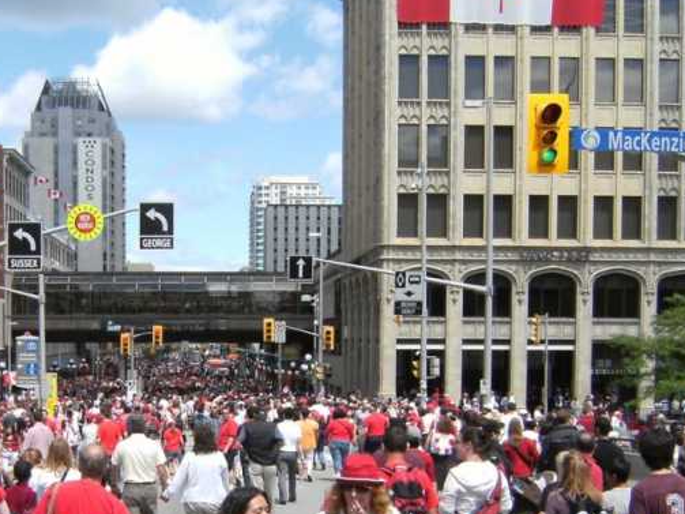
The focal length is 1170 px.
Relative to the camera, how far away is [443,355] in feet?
182

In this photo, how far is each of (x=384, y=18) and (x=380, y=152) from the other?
6.17 metres

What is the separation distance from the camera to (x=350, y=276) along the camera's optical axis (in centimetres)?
6734

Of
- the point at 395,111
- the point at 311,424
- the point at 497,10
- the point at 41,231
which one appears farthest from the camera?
the point at 395,111

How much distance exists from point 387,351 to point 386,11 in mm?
15666

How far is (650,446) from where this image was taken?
8272 mm

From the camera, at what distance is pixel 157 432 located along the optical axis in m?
21.6

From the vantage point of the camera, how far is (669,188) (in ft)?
183

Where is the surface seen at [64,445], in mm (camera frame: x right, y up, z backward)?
(-2414, -1636, -10006)

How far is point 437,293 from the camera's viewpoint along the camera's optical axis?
184 ft

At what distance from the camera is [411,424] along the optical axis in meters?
20.0

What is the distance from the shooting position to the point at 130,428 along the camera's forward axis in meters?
12.5

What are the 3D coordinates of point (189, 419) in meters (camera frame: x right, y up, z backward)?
(-3.90, -4.15, -29.67)

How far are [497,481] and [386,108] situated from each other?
4585 centimetres

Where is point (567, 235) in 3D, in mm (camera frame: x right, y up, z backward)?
(10414, 1010, -55604)

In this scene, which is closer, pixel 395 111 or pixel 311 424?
pixel 311 424

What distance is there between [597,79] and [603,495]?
48652mm

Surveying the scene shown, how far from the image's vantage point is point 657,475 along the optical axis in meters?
8.16

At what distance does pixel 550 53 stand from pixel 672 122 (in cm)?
656

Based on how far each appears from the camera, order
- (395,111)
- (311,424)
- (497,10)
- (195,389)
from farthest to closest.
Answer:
(195,389)
(395,111)
(311,424)
(497,10)

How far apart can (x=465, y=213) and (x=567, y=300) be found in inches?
253

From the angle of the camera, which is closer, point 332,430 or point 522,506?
point 522,506
